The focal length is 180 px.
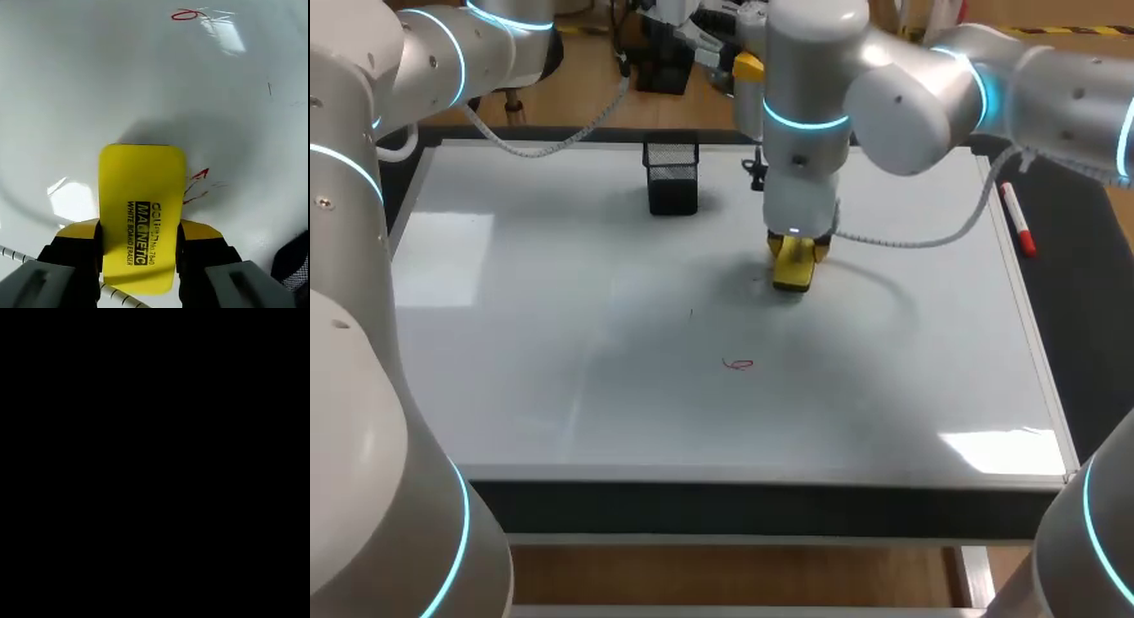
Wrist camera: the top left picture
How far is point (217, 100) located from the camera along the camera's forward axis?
0.449 feet

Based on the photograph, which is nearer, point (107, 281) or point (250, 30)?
point (107, 281)

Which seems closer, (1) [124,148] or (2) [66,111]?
(1) [124,148]

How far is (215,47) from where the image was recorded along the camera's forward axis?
5.26 inches

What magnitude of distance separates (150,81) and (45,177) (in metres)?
0.119

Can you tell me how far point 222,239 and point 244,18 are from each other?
0.682 ft

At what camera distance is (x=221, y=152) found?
5.51 inches

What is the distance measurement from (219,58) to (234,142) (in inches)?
2.95

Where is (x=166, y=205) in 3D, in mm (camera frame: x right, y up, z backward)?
(7, -27, -92)

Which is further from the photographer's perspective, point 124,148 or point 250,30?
point 250,30

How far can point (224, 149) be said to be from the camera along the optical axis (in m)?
0.140

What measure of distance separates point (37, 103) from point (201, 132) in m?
0.141

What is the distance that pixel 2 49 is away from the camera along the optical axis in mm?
116

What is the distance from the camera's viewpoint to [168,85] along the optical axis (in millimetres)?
133

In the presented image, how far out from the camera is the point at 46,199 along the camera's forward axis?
0.132 m

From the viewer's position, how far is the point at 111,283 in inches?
3.53

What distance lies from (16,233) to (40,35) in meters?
0.207

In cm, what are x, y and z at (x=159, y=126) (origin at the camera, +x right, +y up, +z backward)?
(0.4, 2.1, -13.5)

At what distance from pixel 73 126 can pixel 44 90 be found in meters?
0.044

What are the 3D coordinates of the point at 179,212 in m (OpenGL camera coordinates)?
(0.014, -0.032, -0.093)

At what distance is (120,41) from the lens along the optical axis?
0.127 meters
